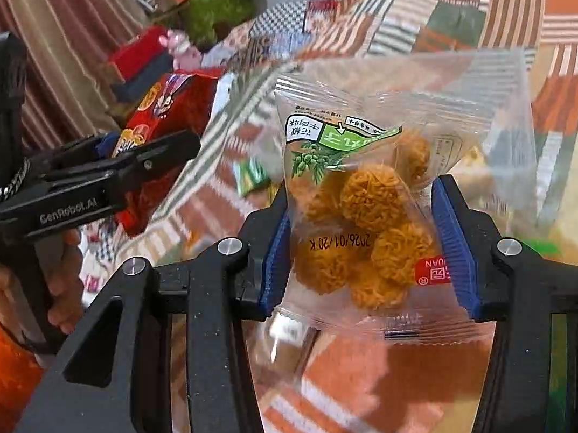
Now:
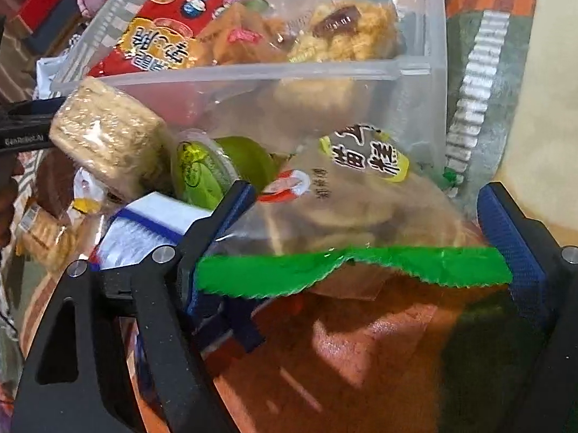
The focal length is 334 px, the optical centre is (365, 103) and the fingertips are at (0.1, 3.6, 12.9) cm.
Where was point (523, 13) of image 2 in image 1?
[571, 132]
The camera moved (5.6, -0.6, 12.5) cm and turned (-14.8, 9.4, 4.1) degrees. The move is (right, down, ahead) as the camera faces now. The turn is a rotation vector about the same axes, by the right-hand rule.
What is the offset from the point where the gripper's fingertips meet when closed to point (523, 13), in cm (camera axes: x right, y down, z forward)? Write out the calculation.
In image 1: (571, 132)
Lens distortion: too large to triangulate
Depth ~ 17.8 cm
Right of the camera ~ 9.4 cm
Down from the camera ~ -5.4 cm
From the fingertips = (right, down, depth) - fingertips = (9.4, -5.4, 17.8) - (0.1, 3.6, 12.9) = (9.3, -9.0, 4.9) cm
Would the fingertips close on that exact spot? no
